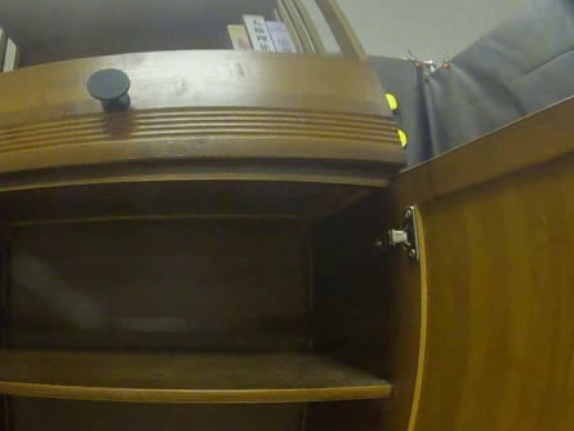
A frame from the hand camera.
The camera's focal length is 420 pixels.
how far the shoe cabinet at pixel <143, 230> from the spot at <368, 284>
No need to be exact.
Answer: 41 centimetres
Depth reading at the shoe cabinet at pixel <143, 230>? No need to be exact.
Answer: 68 centimetres
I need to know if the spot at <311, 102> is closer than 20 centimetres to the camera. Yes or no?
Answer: no
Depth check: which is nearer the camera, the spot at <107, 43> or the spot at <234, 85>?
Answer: the spot at <234, 85>
